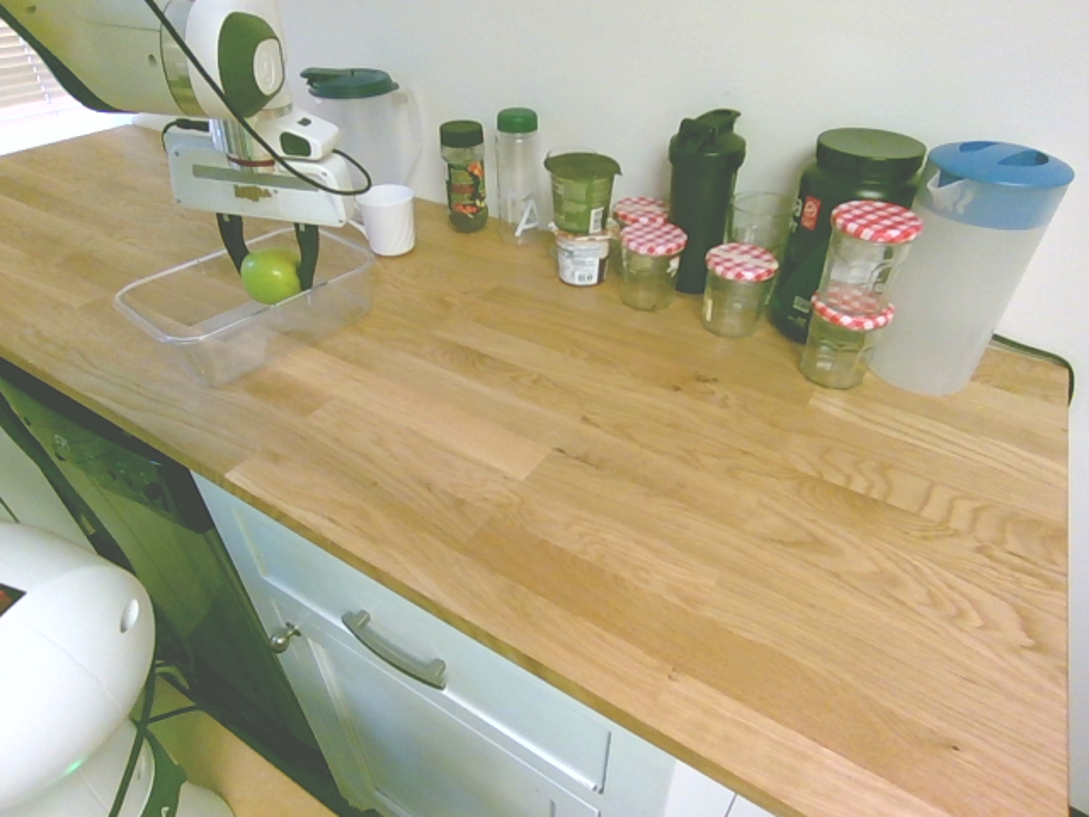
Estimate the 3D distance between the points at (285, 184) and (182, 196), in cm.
12.4
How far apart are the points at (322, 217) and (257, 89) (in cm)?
17.2
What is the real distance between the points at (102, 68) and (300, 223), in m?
0.239
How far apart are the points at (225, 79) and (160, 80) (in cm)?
5.5
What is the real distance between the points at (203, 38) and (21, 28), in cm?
12.5
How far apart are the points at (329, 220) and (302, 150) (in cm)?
8.2
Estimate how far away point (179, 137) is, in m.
0.731
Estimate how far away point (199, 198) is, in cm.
75.6
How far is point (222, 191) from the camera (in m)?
0.749
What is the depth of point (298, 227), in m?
0.774
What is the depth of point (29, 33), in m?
0.513
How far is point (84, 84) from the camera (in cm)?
57.1
